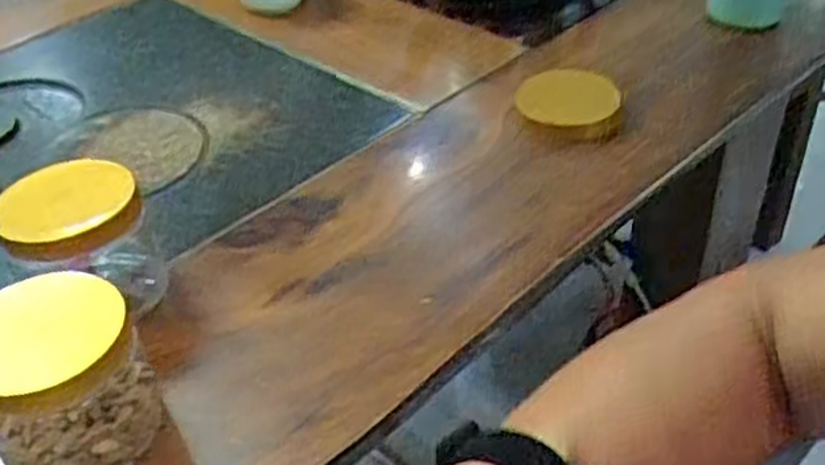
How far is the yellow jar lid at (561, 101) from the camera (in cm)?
74.6
